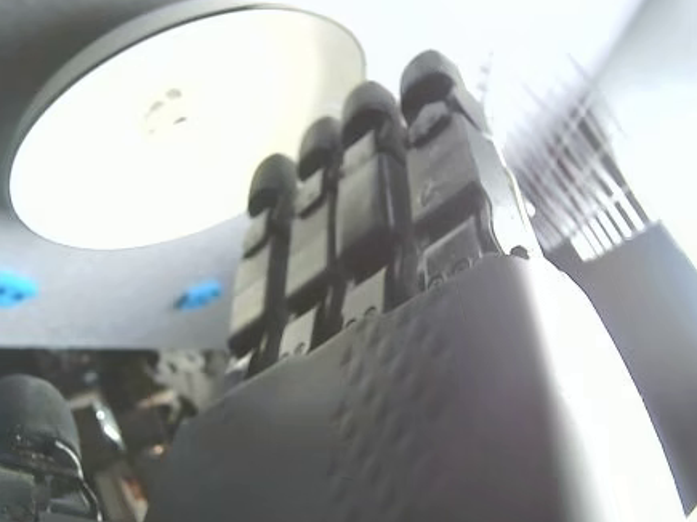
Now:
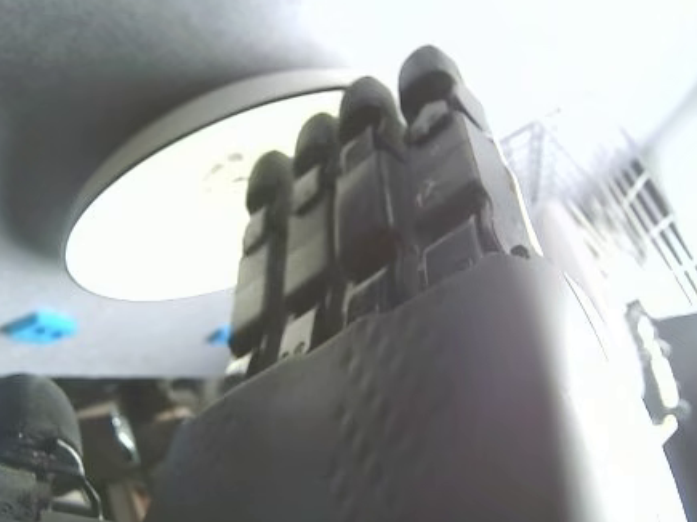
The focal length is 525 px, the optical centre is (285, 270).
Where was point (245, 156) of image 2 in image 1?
[184, 94]
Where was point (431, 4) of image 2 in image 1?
out of view
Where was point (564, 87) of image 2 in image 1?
[496, 22]
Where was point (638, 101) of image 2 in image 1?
[573, 39]
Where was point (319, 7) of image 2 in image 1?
out of view
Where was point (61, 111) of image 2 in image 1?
out of view
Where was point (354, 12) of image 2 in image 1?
out of view
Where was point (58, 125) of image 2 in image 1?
out of view
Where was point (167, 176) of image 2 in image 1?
[108, 116]
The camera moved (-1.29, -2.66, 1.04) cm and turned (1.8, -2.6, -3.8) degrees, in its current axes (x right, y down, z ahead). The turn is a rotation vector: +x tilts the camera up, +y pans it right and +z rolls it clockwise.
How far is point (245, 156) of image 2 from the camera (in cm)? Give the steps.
In image 1: (184, 94)
Lens distortion: small
With the camera's turn undone = (184, 94) rotated by (-1.8, 2.6, 3.8) degrees = (220, 108)
Parallax in y = 108 − 156 = -48 px
Pixels from centre = 108 − 270 = -162 px
Depth = (focal length × move down − pixels from centre × move ahead) ÷ parallax = (525 × (-2.66) − (-162) × 1.04) ÷ (-48) = (-1396.5 − (-168.48)) ÷ (-48) = -1228.02 ÷ (-48) = 25.6 cm
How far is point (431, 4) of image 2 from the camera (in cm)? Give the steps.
In image 1: out of view, so can't triangulate
Depth ≈ 21.6 cm
